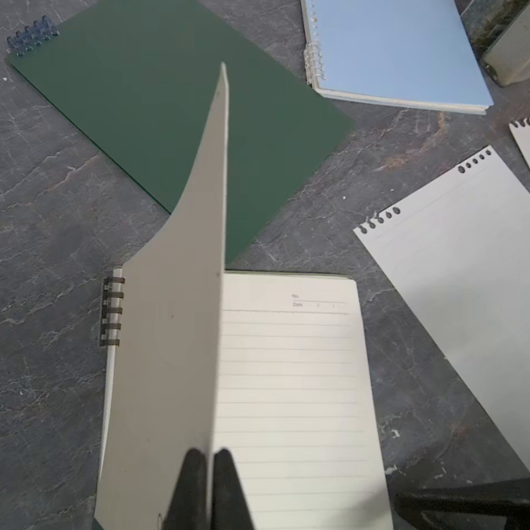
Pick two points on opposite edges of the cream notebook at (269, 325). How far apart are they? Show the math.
True span ≈ 18.8 cm
Edges: (103, 325), (362, 325)
Span in pixels = 362 - 103 = 259 px
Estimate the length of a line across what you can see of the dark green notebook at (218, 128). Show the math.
True span ≈ 26.3 cm
Edges: (85, 9), (292, 194)
Span in pixels = √((292 - 85)² + (194 - 9)²) = 278 px
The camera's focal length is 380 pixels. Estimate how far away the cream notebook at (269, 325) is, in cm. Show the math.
Distance = focal length × true span / span in pixels = 380 × 18.8 / 259 = 27.6 cm
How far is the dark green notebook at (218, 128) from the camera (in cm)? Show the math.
Distance = focal length × true span / span in pixels = 380 × 26.3 / 278 = 35.9 cm
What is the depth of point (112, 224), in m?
0.292
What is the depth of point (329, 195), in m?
0.326
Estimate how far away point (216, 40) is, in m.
0.378
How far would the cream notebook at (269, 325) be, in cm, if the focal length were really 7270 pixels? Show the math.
Distance = focal length × true span / span in pixels = 7270 × 18.8 / 259 = 527.7 cm
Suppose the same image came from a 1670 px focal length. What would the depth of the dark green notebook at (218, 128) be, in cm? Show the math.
Distance = focal length × true span / span in pixels = 1670 × 26.3 / 278 = 158.0 cm
